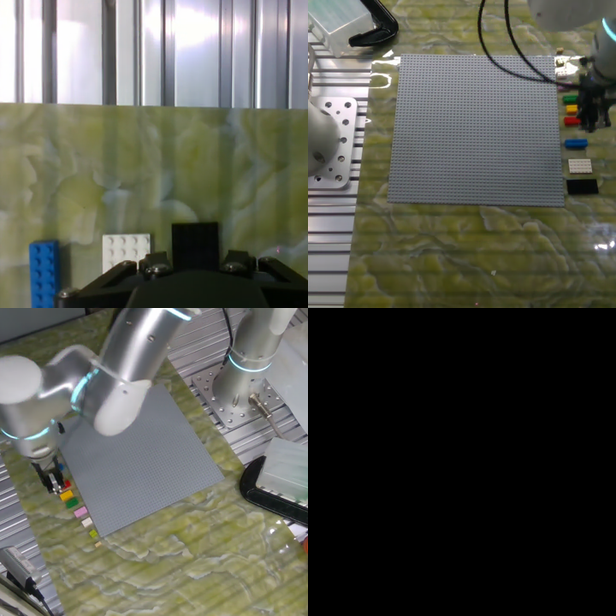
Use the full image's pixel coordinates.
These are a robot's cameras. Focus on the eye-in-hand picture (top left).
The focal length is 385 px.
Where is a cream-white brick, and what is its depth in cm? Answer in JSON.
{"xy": [126, 253], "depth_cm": 26.5}
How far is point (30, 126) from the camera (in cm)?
26.4
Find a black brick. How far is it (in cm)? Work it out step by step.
Position in the image: (195, 239)
Endpoints: (172, 247), (218, 247)
Size in the image = 218 - 172 = 46 px
Physical size ~ 3.1 cm
Depth = focal length * physical size / size in the image = 385 * 3.1 / 46 = 25.9 cm
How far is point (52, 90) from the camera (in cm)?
26.6
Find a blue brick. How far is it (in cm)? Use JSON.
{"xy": [44, 273], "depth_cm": 25.7}
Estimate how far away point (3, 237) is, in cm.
26.5
